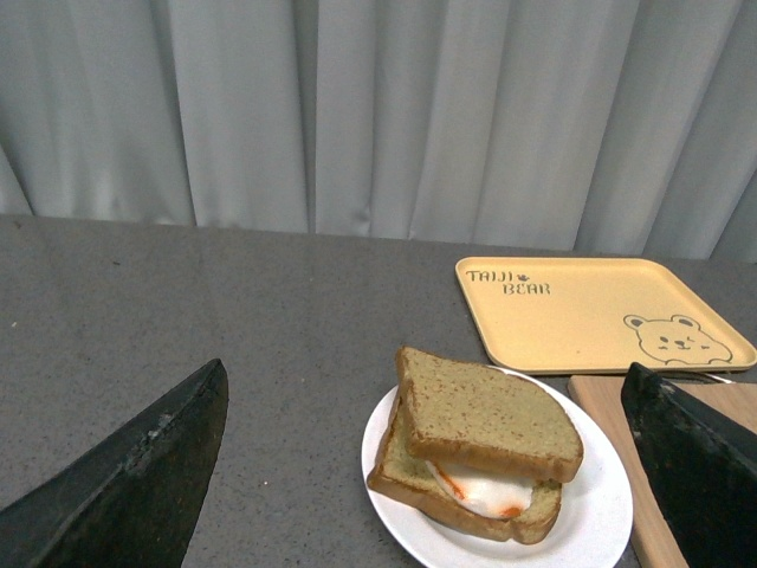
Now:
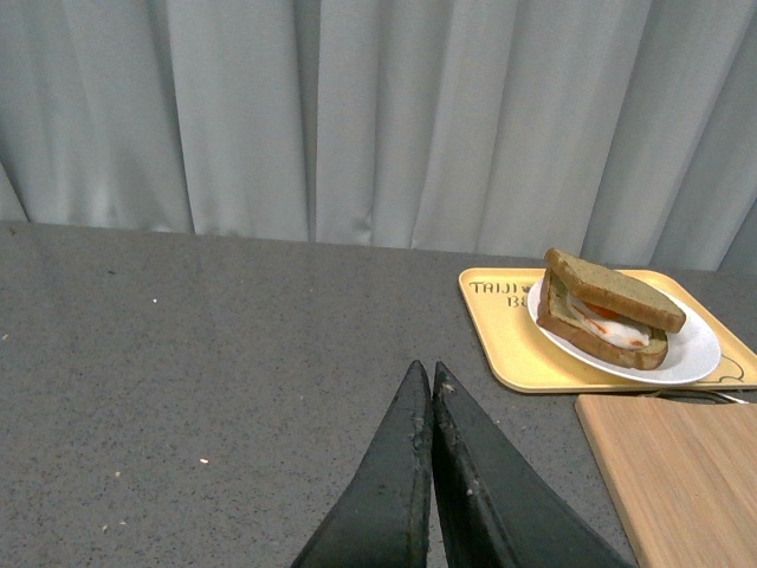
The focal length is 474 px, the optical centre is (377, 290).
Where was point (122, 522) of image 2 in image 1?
hidden
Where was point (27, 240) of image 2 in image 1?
[33, 233]
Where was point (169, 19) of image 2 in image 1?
[171, 14]
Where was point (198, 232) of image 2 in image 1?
[199, 224]
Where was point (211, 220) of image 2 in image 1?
[212, 212]
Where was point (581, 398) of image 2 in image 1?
[573, 379]
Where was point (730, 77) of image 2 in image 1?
[719, 68]
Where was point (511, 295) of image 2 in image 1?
[507, 283]
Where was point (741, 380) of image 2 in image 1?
[729, 362]
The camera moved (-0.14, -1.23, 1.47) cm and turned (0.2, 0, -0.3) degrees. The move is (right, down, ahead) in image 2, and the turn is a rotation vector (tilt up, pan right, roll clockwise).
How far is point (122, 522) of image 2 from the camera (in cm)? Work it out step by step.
Match in image 1: hidden, so can't triangulate
Depth by eye: about 33.5 cm
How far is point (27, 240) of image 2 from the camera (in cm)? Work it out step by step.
Match in image 1: (33, 233)
Lens distortion: small
Without the rotation = (33, 233) rotated by (-0.2, 0, 0.3) degrees = (33, 233)
Parallax in y = 233 - 240 = -7 px, too small to triangulate
Depth by eye: about 68.4 cm
